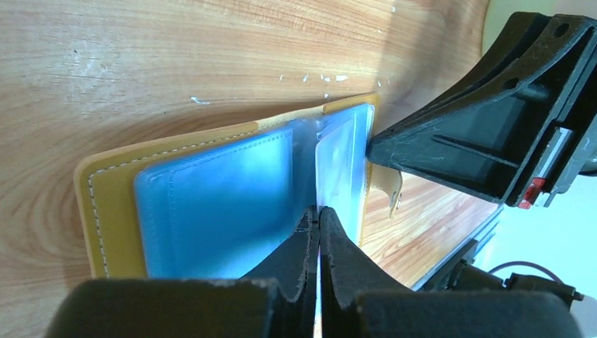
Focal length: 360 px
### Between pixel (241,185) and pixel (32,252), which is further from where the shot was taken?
It would be pixel (241,185).

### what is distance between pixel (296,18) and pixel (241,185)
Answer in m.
approx 0.069 m

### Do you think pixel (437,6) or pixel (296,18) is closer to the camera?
Going with pixel (296,18).

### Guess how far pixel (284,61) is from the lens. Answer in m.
About 0.144 m from the camera.

